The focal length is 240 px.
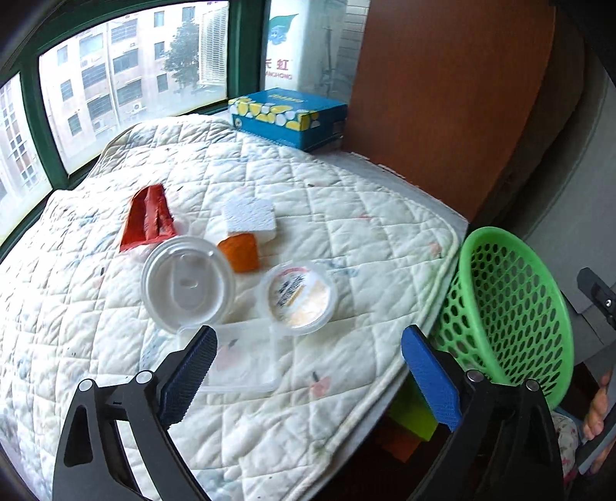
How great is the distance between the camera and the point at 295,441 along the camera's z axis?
0.15 metres

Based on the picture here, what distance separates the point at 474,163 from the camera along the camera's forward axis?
287 millimetres

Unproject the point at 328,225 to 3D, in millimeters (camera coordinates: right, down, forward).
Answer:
(27, -48, 303)

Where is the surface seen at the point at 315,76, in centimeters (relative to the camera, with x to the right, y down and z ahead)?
(3.5, -76.1, 75.3)

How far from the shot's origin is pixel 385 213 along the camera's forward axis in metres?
0.33

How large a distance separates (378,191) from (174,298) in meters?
0.33

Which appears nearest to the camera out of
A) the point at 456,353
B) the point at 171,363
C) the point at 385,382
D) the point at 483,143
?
the point at 171,363

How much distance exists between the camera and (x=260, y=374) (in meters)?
0.19

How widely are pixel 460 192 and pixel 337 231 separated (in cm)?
24.4

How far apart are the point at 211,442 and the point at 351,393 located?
0.429ft

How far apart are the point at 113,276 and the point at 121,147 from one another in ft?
1.26

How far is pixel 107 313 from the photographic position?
198mm

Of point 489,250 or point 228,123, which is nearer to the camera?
point 489,250

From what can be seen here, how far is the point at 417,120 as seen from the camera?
31.1cm

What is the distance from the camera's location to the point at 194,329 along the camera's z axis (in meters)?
0.18

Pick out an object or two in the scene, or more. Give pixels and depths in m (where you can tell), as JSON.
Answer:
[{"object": "white foam block", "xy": [250, 216], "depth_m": 0.263}, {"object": "orange scrap", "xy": [239, 253], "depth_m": 0.236}, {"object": "small labelled tub", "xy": [298, 297], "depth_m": 0.213}, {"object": "flat clear box", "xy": [243, 358]}, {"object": "brown panel", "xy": [443, 96], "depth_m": 0.253}, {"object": "red wrapper", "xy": [148, 220], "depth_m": 0.240}]

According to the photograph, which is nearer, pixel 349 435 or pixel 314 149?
pixel 349 435

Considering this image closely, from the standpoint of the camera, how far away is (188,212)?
0.983 ft
